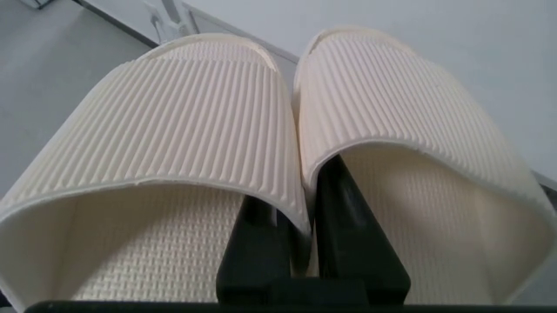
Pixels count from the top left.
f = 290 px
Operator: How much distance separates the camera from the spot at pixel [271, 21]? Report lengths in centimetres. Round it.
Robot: ~40 cm
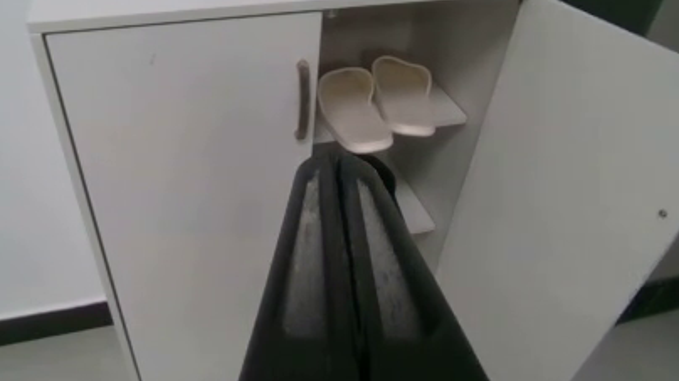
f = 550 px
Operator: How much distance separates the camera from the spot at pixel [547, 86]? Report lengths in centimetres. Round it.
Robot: ~64 cm
